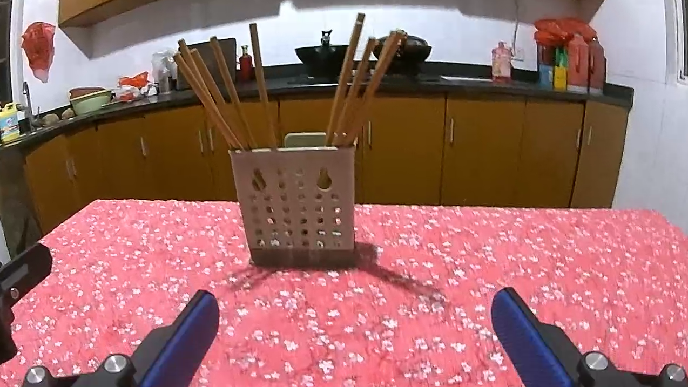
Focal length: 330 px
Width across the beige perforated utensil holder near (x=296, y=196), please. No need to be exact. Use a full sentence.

The breadth of the beige perforated utensil holder near (x=296, y=196) is about 13 centimetres.

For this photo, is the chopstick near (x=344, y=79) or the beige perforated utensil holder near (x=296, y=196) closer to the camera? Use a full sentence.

Out of the chopstick near (x=344, y=79) and the beige perforated utensil holder near (x=296, y=196), closest to the camera is the chopstick.

